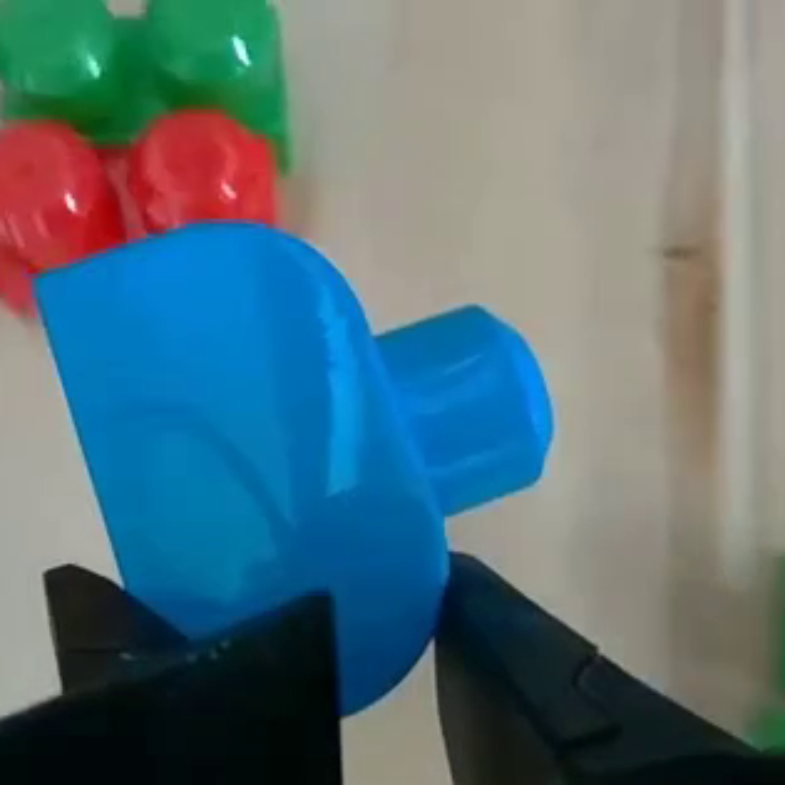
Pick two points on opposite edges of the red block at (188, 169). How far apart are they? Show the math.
Real size ≈ 3.1 cm
Endpoints: (125, 174), (276, 164)
Size in the image = sqrt((276 - 125)^2 + (174 - 164)^2) = 151 px
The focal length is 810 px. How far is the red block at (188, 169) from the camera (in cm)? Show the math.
Depth = focal length * real size / size in the image = 810 * 3.1 / 151 = 16.6 cm
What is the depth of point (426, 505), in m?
0.092
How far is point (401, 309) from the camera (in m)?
0.194
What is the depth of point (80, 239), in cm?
16.0
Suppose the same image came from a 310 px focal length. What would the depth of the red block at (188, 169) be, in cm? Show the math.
Depth = focal length * real size / size in the image = 310 * 3.1 / 151 = 6.4 cm
